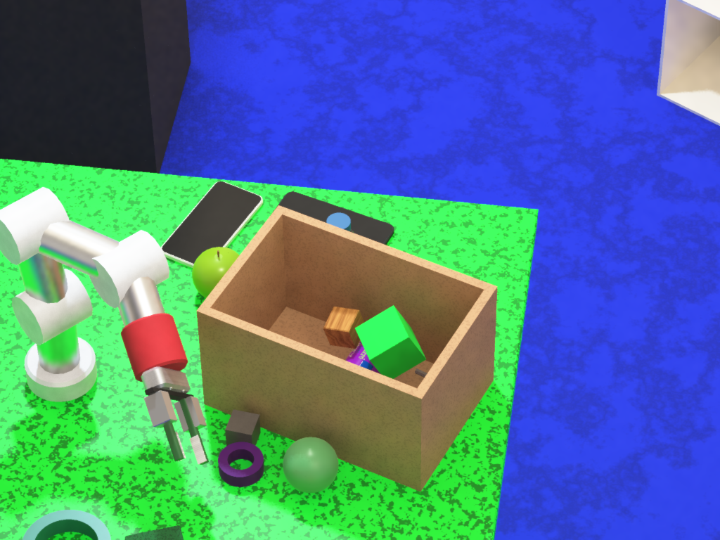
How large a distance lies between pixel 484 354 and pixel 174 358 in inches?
15.45

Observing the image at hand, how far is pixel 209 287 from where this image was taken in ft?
10.755

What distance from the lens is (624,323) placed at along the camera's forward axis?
13.516 feet

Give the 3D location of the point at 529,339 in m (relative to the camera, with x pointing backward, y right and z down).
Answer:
(-4.098, 0.267, 0.110)

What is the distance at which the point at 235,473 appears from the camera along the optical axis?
3.099 m

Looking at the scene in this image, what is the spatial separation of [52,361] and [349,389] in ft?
1.283

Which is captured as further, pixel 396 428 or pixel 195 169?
pixel 195 169

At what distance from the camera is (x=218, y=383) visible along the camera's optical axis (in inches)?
124.22

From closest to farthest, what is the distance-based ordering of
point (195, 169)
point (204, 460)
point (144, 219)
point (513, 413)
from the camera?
point (204, 460) < point (144, 219) < point (513, 413) < point (195, 169)

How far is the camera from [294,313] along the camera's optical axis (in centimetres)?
330.0

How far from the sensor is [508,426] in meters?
3.172

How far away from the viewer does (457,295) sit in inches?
123.14

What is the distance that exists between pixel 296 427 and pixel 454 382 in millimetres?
208

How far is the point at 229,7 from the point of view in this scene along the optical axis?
466.0 centimetres

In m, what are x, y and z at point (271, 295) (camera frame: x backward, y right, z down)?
(-3.246, -0.111, 0.032)

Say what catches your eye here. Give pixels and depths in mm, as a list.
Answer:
- ball (310, 465): 3055 mm

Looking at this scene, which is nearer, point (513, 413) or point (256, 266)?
point (256, 266)

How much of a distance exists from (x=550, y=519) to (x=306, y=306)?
0.736 metres
